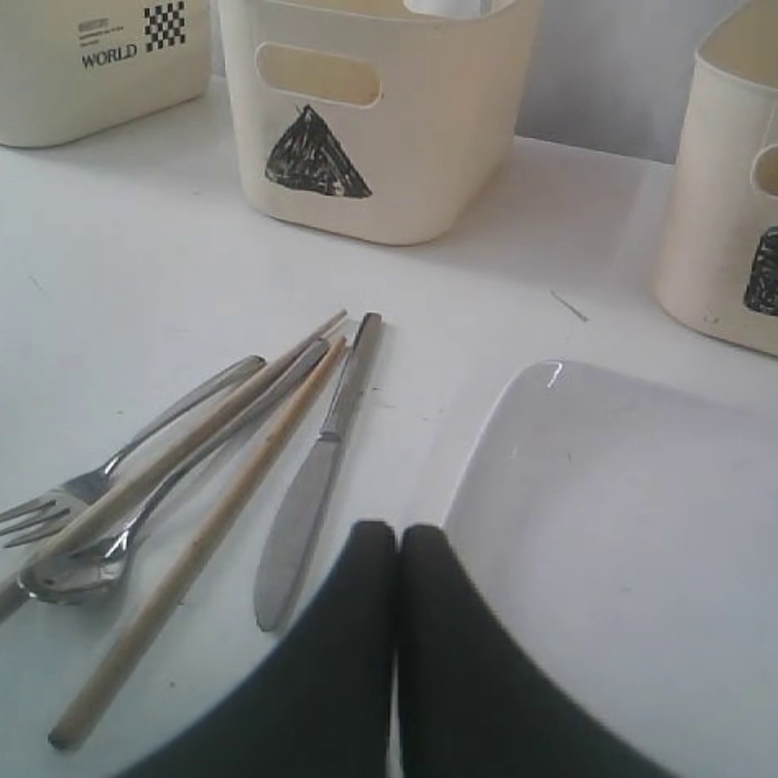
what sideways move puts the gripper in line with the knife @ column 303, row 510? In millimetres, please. left 39 millimetres
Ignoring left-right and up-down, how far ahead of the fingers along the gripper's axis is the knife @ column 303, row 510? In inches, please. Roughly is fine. 8 inches
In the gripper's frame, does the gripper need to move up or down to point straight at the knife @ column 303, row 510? down
